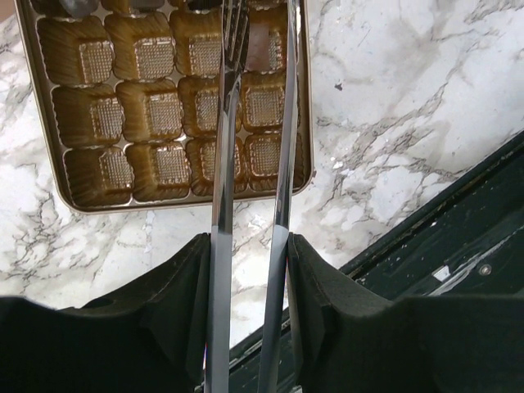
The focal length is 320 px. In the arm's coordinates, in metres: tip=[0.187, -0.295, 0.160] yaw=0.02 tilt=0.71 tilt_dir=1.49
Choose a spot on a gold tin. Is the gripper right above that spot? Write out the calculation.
Gold tin: pixel (124, 78)
Going straight down, the gripper lands at: (245, 205)
Offset right in the image ≈ -0.088 m
Offset up in the image ≈ 0.094 m
Image right, in the arm's axes = (cos(yaw), sin(yaw)) = (cos(0.02), sin(0.02)) = (1.000, 0.020)
Image up, in the arm's axes = (-sin(yaw), cos(yaw)) = (-0.020, 1.000)
Move = offset right × image right + offset up × image up = -0.088 × (1.000, 0.020) + 0.094 × (-0.020, 1.000) = (-0.090, 0.092) m
Goal = tip + move = (0.187, -0.295) + (-0.090, 0.092) = (0.097, -0.203) m
Distance to move = √((-0.090)² + 0.092²) = 0.129 m
Lined up (within 0.02 m)? 0.129 ≥ 0.02, so no
